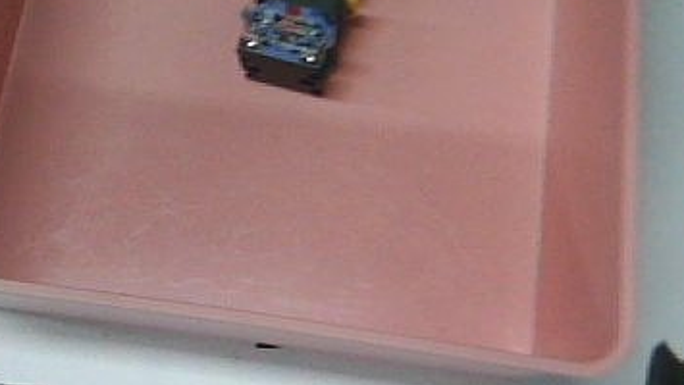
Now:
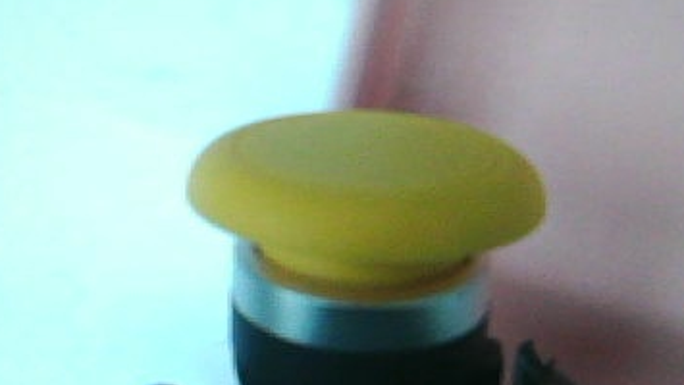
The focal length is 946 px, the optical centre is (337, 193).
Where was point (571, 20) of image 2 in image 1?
out of view
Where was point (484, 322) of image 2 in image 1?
moved
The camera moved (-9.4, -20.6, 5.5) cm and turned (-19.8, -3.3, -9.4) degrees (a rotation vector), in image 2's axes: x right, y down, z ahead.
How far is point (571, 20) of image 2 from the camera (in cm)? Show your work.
In image 1: out of view, so can't triangulate
Depth ≈ 29.2 cm
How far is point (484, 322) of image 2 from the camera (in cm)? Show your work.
In image 1: it moved, so can't triangulate
Depth ≈ 10.4 cm
